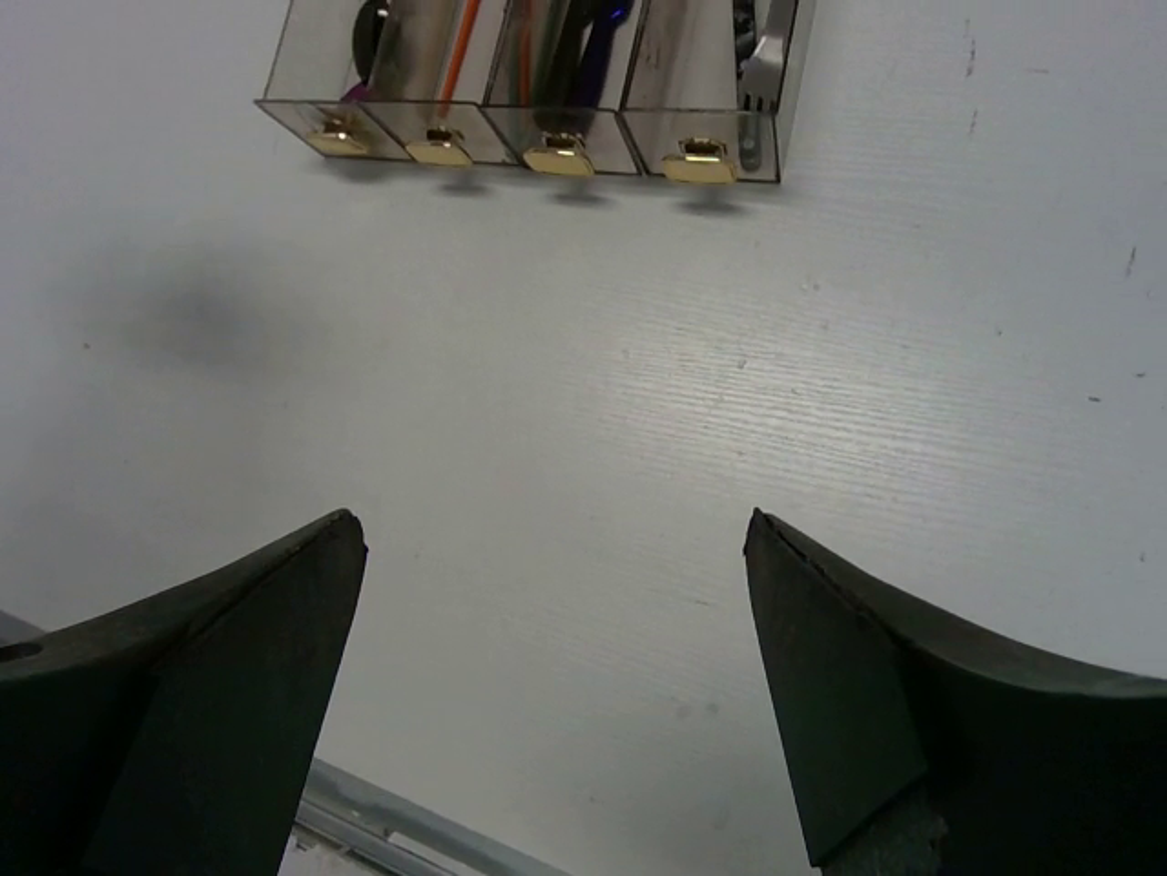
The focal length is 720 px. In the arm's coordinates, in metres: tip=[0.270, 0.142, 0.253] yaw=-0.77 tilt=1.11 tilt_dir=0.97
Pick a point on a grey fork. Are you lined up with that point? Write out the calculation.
Grey fork: at (768, 50)
Spot straight below the gripper: (717, 568)
Gap right in the image ≈ 0.041 m
Gap up in the image ≈ 0.284 m
Image right, in the arm's axes = (cos(yaw), sin(yaw)) = (cos(-0.77), sin(-0.77)) = (0.718, -0.696)
Image up, in the arm's axes = (-sin(yaw), cos(yaw)) = (0.696, 0.718)
Move = gap right × image right + gap up × image up = 0.041 × (0.718, -0.696) + 0.284 × (0.696, 0.718) = (0.227, 0.175) m
Goal = tip + move = (0.270, 0.142) + (0.227, 0.175) = (0.497, 0.317) m
Length of the move = √(0.227² + 0.175²) = 0.287 m
Lined up (within 0.02 m)? 0.287 ≥ 0.02, so no
